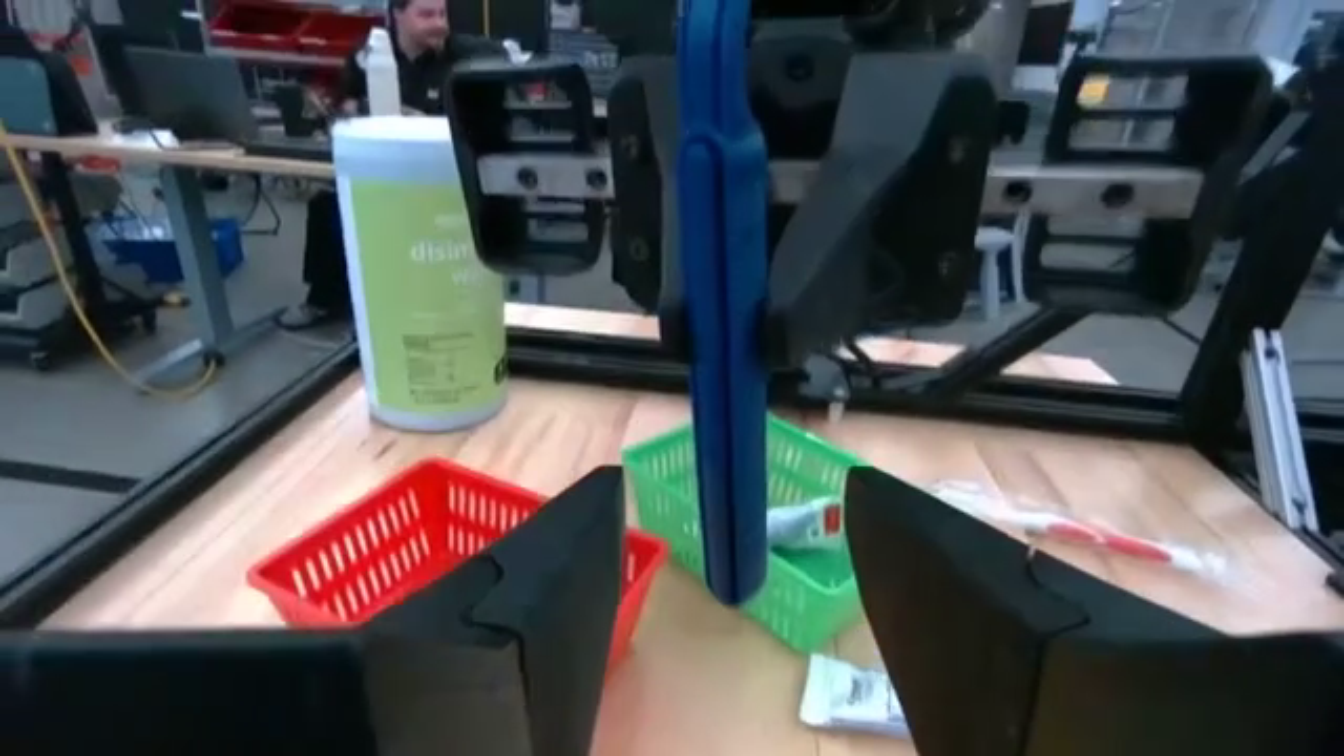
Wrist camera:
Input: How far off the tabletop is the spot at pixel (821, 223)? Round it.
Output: Its height is 10in.
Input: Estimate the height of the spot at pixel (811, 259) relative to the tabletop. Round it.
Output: It's 9in up.
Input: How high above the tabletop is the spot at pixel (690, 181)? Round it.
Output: It's 10in up.
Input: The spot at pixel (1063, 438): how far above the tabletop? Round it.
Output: Its height is 0in.
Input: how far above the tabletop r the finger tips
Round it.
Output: I'd estimate 8in.
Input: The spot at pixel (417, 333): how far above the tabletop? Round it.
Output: Its height is 3in.
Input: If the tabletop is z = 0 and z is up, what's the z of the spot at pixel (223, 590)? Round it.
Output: Its height is 0in.
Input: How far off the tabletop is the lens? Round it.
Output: The camera is at 11in.
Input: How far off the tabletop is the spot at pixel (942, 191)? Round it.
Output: It's 10in up.
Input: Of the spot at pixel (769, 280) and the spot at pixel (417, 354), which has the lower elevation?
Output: The spot at pixel (417, 354) is lower.
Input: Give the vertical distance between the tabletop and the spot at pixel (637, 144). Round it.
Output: It's 10in up.
